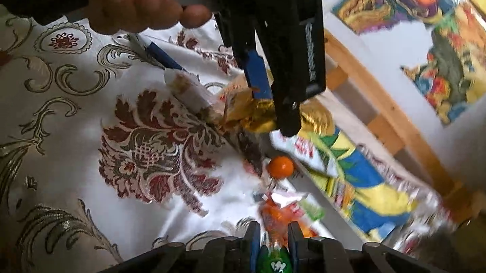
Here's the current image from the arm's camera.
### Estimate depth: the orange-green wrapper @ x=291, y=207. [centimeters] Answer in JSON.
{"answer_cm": 29.3}

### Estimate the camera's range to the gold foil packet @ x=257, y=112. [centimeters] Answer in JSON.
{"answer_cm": 19.7}

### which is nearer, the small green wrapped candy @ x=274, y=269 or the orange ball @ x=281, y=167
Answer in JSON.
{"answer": "small green wrapped candy"}

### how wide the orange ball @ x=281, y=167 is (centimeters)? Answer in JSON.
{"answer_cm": 3.5}

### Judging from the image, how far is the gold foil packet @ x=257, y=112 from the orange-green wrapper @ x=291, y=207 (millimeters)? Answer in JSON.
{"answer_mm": 135}

